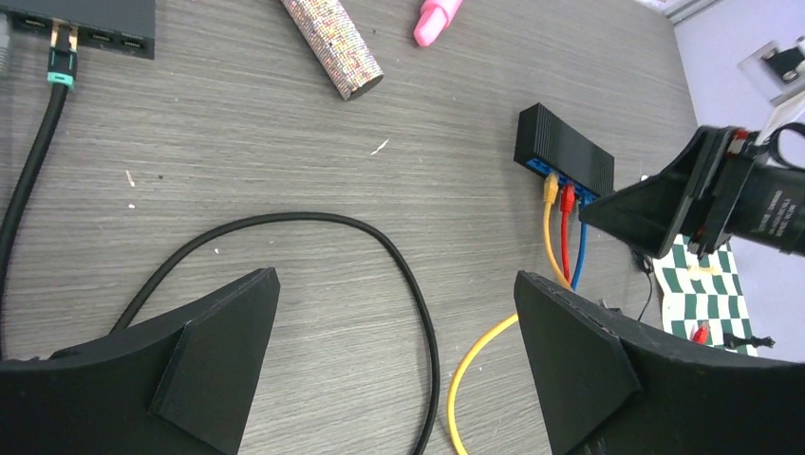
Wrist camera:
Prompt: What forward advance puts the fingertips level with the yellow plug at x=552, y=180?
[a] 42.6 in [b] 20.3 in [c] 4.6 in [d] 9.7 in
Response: d

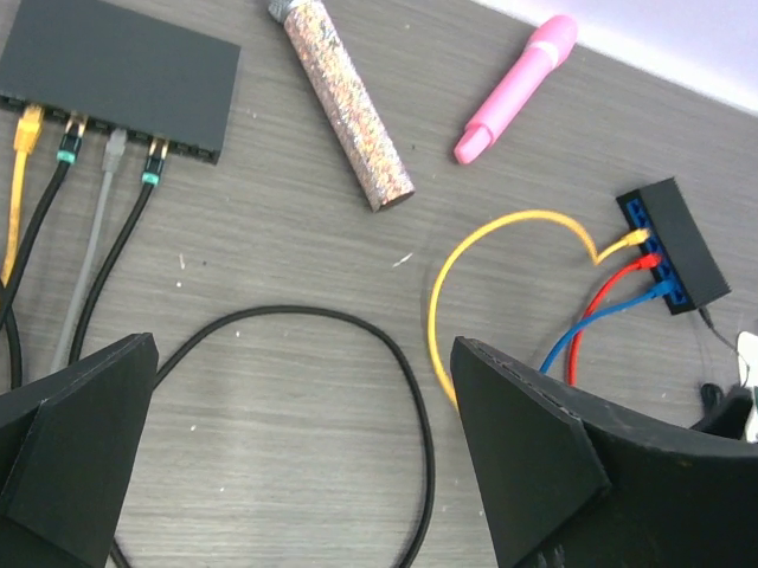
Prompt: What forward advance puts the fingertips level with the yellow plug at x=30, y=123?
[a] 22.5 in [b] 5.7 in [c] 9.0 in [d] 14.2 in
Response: c

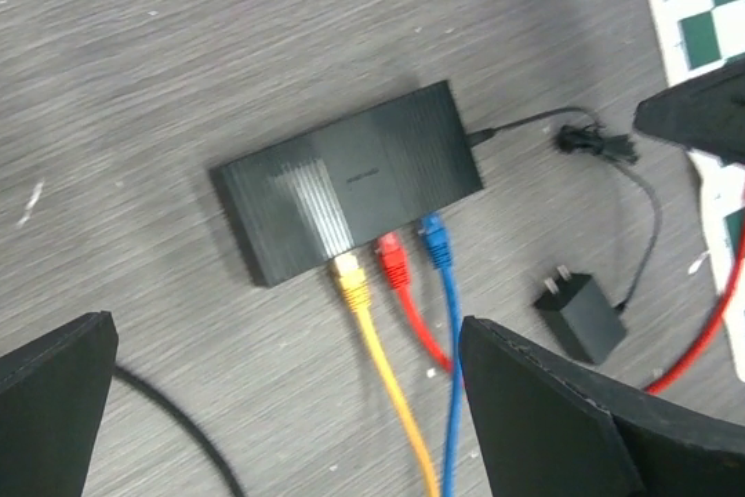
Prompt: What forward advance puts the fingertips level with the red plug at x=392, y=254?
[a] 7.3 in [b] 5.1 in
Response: b

